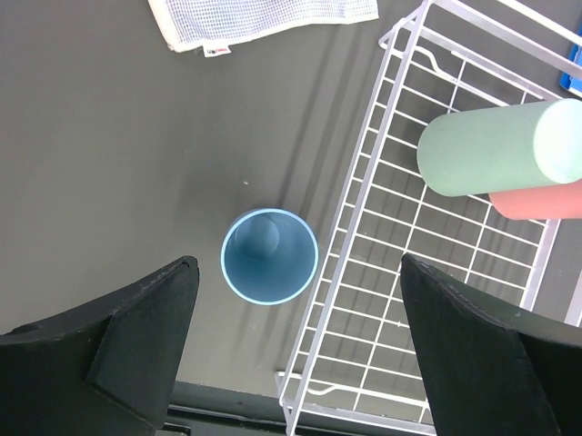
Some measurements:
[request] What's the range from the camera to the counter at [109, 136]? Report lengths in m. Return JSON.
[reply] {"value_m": 0.344}
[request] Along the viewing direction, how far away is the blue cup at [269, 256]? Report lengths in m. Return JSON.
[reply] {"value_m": 0.386}
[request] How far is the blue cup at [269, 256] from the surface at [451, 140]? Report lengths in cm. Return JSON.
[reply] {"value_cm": 21.4}
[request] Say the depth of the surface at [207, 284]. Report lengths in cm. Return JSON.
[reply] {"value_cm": 37.8}
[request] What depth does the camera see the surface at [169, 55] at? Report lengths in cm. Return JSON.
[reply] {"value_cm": 34.8}
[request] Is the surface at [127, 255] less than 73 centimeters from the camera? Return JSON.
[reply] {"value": true}
